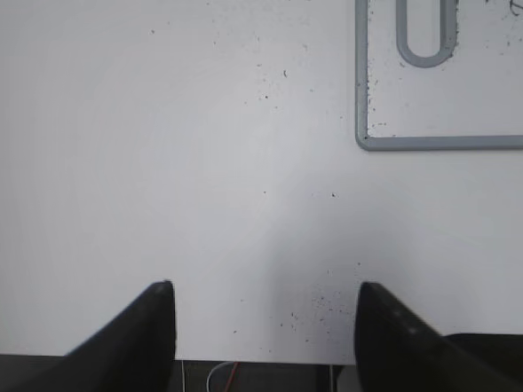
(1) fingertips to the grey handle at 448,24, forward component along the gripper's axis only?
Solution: Still 226 millimetres.
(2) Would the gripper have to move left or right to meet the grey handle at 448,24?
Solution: Going by the photo, right.
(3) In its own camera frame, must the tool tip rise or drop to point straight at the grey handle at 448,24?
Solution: Up from the camera's view.
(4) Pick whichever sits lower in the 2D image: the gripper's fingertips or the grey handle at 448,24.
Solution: The gripper's fingertips are lower in the 2D image.
